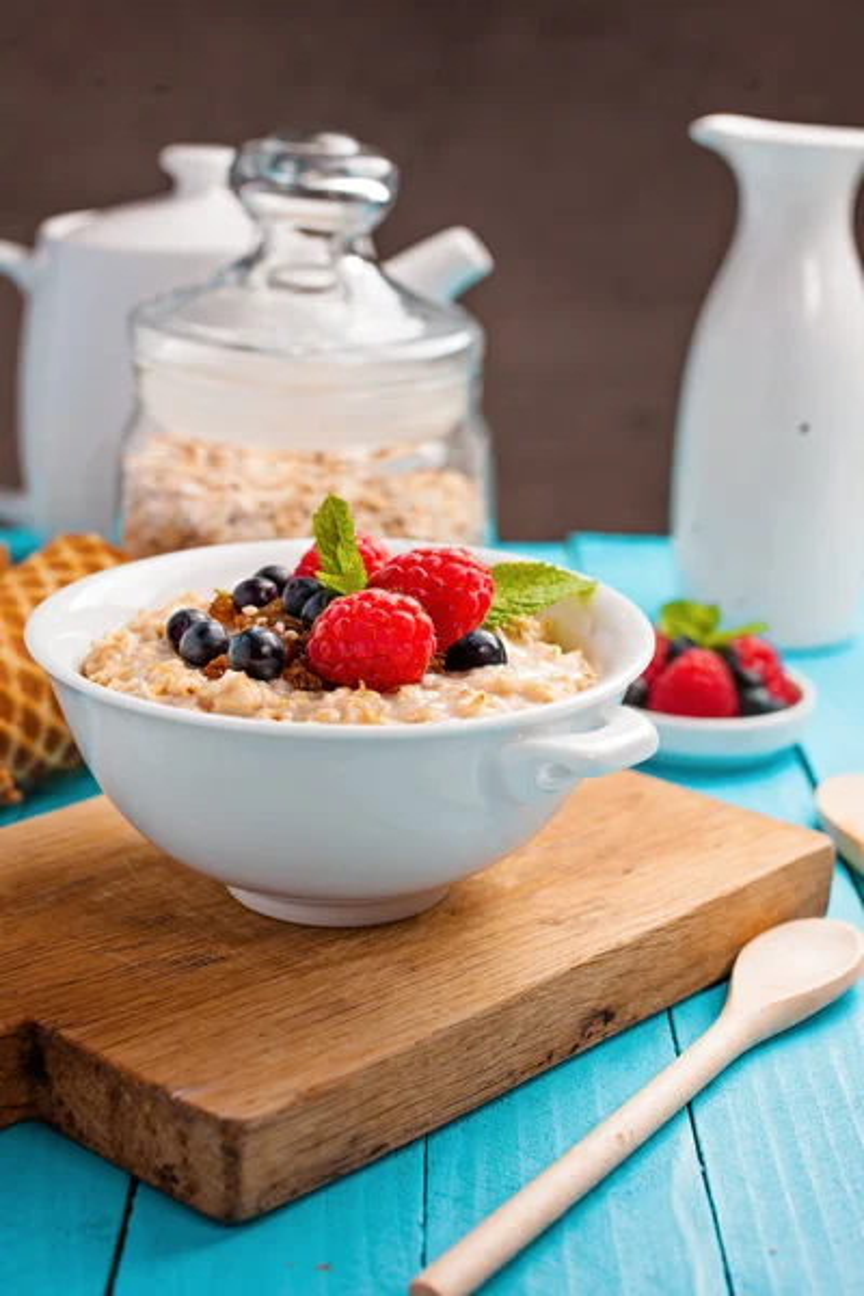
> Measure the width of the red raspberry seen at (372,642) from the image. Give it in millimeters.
Looks like 22 mm.
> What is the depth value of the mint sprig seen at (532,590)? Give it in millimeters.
The camera is 639 mm from the mint sprig seen at (532,590).
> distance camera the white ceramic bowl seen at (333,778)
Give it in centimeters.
Looks like 56.4 cm.
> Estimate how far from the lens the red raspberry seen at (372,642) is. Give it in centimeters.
Around 57.8 cm.
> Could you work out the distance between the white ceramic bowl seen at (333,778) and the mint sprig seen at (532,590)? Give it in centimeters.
They're about 9.6 cm apart.
